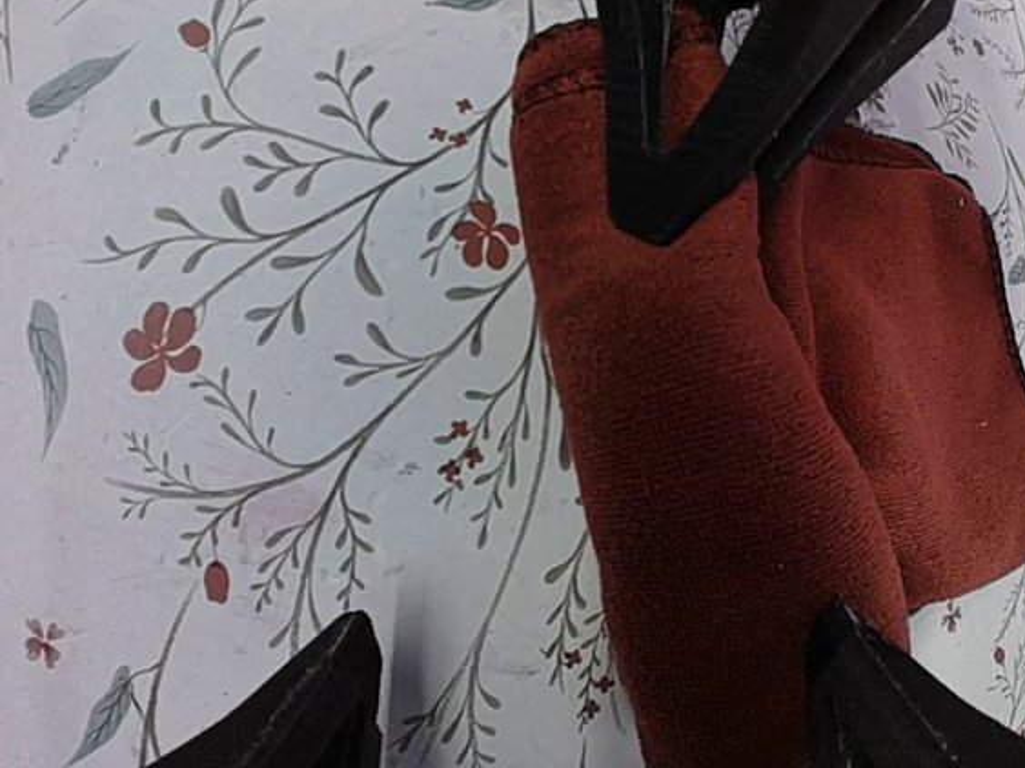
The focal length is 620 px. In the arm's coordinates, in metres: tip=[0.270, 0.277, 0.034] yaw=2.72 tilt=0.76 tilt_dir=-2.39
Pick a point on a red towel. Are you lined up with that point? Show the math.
Red towel: at (807, 423)
Going straight down, the gripper lands at: (545, 613)
Error right in the image ≈ 0.034 m
Error up in the image ≈ 0.036 m
Image right, in the arm's axes = (cos(yaw), sin(yaw)) = (cos(2.72), sin(2.72)) = (-0.912, 0.409)
Image up, in the arm's axes = (-sin(yaw), cos(yaw)) = (-0.409, -0.912)
Move = error right · image right + error up · image up = 0.034 · (-0.912, 0.409) + 0.036 · (-0.409, -0.912) = (-0.046, -0.019) m
Goal = tip + move = (0.270, 0.277) + (-0.046, -0.019) = (0.224, 0.258) m
Length of the move = √((-0.046)² + (-0.019)²) = 0.050 m
Lined up (within 0.02 m)? 0.050 ≥ 0.02, so no
